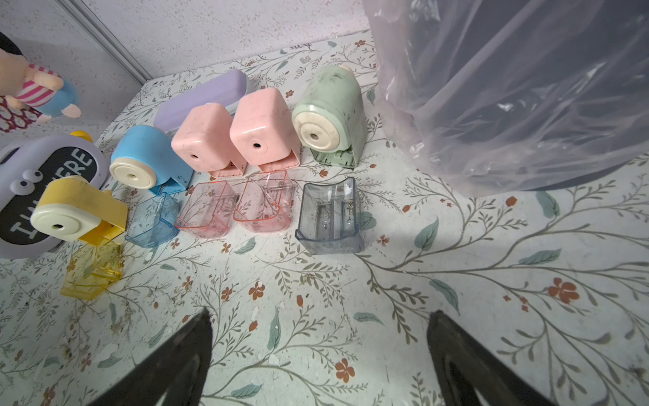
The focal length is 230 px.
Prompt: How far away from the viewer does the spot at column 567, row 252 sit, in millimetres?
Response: Around 170 mm.

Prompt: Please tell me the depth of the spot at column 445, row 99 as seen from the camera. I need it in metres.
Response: Somewhere near 0.147 m.

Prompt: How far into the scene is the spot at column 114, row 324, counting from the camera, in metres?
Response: The spot at column 114, row 324 sits about 0.262 m away.

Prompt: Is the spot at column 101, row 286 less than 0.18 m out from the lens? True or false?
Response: False.

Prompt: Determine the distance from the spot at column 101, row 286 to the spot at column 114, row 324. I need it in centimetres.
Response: Around 6.5 cm, point to point.

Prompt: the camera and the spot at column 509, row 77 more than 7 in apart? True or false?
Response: False.

